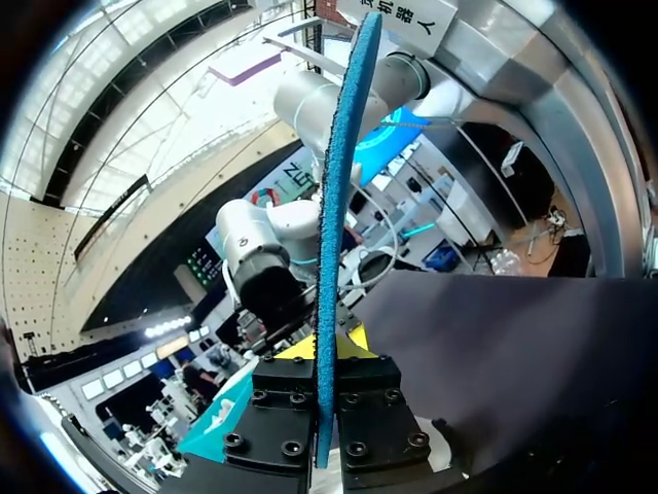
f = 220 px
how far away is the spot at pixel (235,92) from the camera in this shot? 355 centimetres.
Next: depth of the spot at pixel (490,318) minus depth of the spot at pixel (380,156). -101 centimetres.
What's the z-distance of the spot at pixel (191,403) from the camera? 368 centimetres.
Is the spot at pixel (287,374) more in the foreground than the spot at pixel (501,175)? Yes.
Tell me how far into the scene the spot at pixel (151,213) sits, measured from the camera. 410 centimetres.
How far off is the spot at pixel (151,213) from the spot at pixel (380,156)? 555 centimetres.
